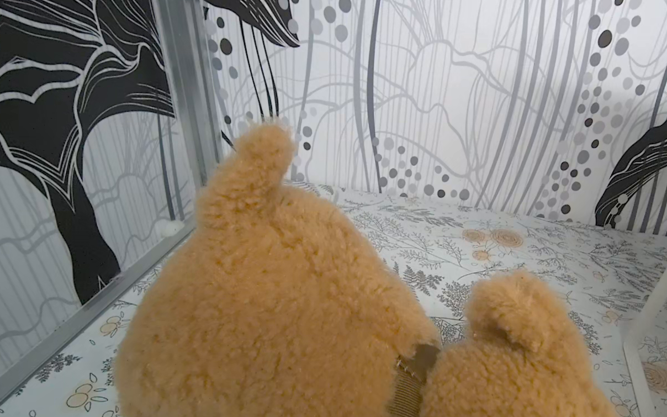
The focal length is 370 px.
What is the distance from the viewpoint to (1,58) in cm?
32.9

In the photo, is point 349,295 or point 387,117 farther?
point 387,117

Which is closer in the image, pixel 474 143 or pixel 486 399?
pixel 486 399

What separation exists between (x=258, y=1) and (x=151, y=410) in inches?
16.90

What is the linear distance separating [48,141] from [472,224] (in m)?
0.415

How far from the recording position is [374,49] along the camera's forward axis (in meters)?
0.457

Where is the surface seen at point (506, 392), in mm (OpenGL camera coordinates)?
(69, -69, -134)

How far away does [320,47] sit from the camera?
475mm

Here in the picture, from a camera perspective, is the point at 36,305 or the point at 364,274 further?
the point at 36,305

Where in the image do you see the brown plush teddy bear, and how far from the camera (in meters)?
(279, 312), 0.153 meters

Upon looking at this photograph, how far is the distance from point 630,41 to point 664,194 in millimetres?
187

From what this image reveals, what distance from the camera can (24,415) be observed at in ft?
0.845

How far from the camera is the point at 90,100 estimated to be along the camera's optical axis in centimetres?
39.9

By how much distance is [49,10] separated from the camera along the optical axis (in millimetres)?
358

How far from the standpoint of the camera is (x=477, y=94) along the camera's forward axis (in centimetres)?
43.8

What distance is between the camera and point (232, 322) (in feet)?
0.502

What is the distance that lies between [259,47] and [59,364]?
361 millimetres

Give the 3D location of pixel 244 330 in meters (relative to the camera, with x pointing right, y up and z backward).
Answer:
(-0.032, -0.045, -0.152)
